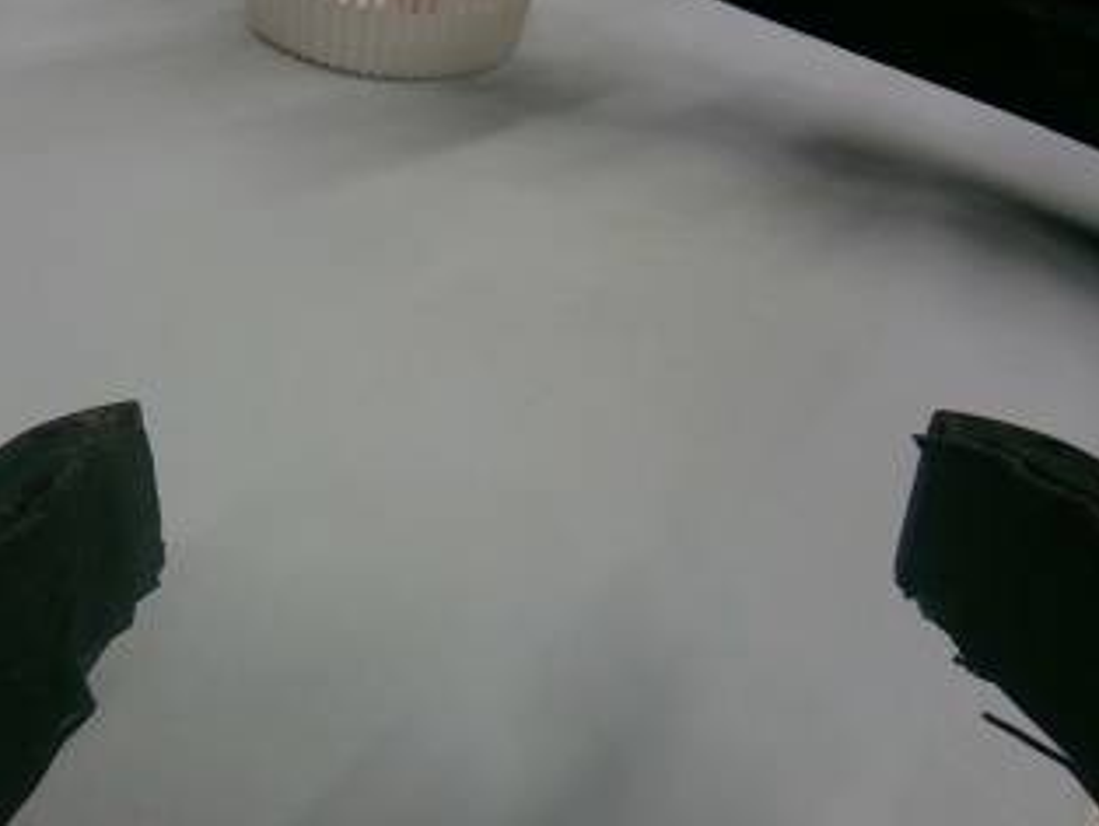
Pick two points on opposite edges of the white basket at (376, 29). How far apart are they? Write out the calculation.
Real size ≈ 12.8 cm
Opposite edges: (257, 33), (519, 33)
Size in the image = 519 − 257 = 262 px
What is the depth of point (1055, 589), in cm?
7.0
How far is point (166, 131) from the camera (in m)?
0.28
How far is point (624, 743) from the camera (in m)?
0.15
